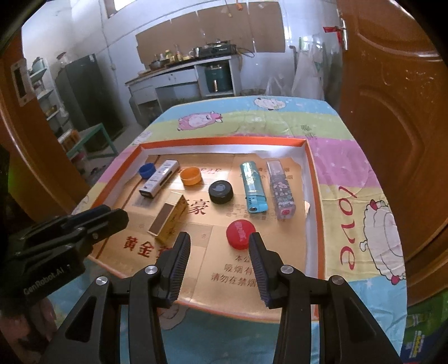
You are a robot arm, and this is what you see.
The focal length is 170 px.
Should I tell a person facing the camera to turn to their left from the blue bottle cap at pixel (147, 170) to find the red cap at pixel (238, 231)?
yes
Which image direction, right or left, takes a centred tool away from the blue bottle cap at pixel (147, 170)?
right
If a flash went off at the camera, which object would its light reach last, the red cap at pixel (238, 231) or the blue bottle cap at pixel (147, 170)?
the blue bottle cap
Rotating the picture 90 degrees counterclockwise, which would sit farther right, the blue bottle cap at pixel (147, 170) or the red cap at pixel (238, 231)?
the red cap
